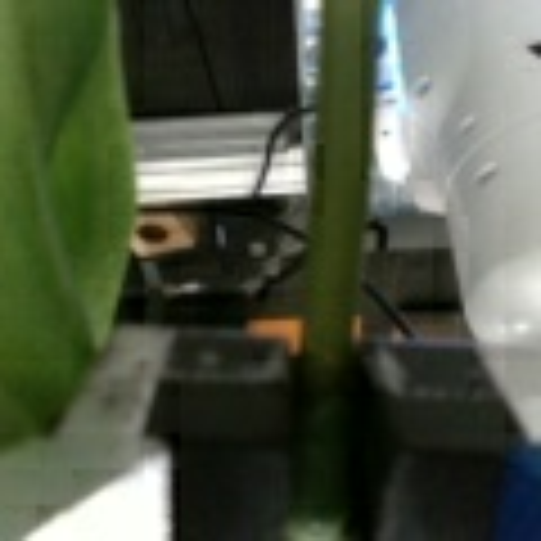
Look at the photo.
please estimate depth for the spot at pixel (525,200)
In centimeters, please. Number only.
29.6

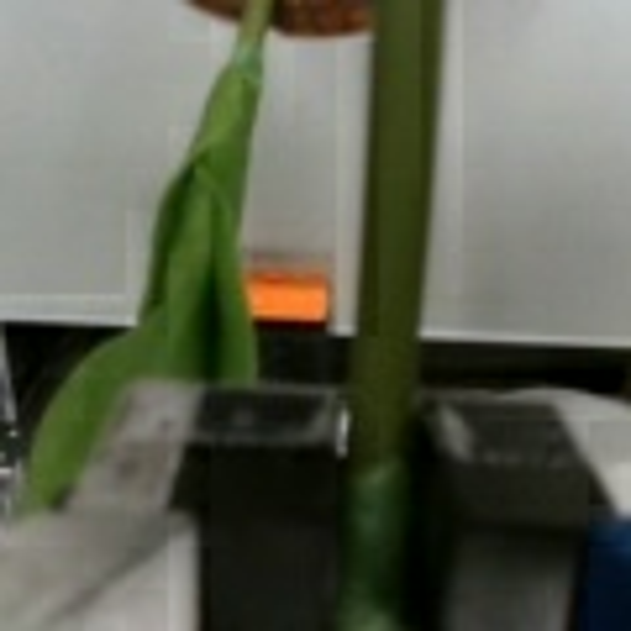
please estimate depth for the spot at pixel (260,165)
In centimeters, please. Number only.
30.5

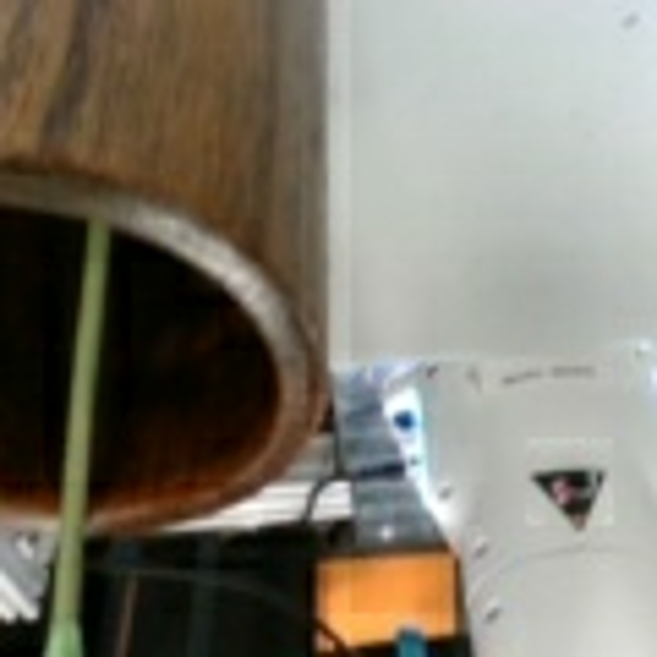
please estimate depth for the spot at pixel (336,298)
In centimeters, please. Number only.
33.1

